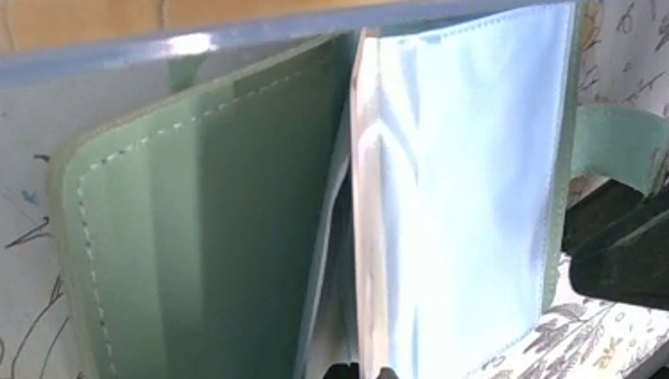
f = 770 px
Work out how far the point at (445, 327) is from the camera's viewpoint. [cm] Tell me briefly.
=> The range from the camera to the point at (445, 327) is 19.4 cm.
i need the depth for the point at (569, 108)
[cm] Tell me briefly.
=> The camera is separated from the point at (569, 108) by 19.9 cm.
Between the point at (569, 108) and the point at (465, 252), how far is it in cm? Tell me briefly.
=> Measured point to point, the point at (465, 252) and the point at (569, 108) are 4.7 cm apart.
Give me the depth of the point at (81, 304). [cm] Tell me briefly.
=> The distance from the camera to the point at (81, 304) is 12.2 cm.
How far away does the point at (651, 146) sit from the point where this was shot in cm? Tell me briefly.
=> The point at (651, 146) lies at roughly 22.2 cm from the camera.
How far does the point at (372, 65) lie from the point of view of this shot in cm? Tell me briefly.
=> The point at (372, 65) sits 14.1 cm from the camera.
